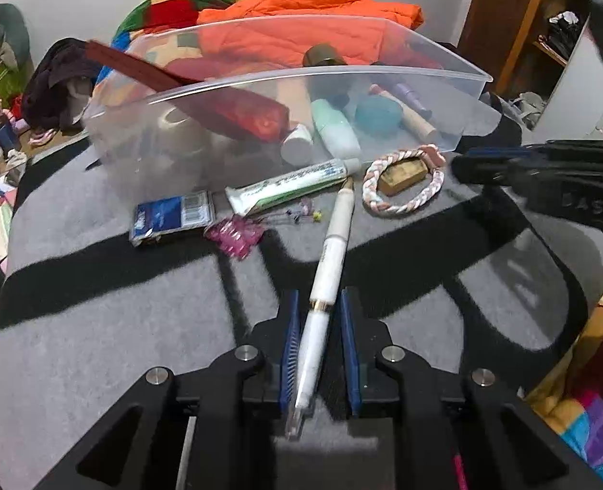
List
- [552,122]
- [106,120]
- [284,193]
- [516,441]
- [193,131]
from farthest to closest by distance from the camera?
[552,122]
[284,193]
[193,131]
[106,120]
[516,441]

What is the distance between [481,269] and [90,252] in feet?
0.757

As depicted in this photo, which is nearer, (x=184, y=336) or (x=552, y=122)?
(x=184, y=336)

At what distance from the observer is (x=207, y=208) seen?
0.162 m

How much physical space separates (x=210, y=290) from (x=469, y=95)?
0.687ft

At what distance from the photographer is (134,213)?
0.507 feet

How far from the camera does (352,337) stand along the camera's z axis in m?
0.089

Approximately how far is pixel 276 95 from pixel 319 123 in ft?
0.110

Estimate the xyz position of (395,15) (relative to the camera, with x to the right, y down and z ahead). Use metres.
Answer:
(0.188, -0.474, 0.450)

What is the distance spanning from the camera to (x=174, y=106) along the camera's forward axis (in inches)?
4.73

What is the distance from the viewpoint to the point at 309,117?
15.2 cm

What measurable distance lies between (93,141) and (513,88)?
5.777 ft

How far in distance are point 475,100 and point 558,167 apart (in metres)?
0.107

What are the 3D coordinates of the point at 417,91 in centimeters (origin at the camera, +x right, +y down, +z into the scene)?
(7.1, -9.4, 15.3)

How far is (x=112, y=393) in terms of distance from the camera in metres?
0.104

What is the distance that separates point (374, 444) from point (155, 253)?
5.62 inches

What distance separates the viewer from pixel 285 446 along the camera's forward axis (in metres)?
0.097

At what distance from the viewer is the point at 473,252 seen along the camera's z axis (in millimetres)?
152

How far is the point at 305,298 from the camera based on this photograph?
5.46 inches

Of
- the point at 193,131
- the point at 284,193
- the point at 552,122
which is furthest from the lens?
the point at 552,122

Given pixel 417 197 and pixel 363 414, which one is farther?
pixel 417 197

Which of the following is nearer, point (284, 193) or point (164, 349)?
point (164, 349)

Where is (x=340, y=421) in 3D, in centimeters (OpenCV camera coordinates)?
(1.4, 7.2, 10.4)
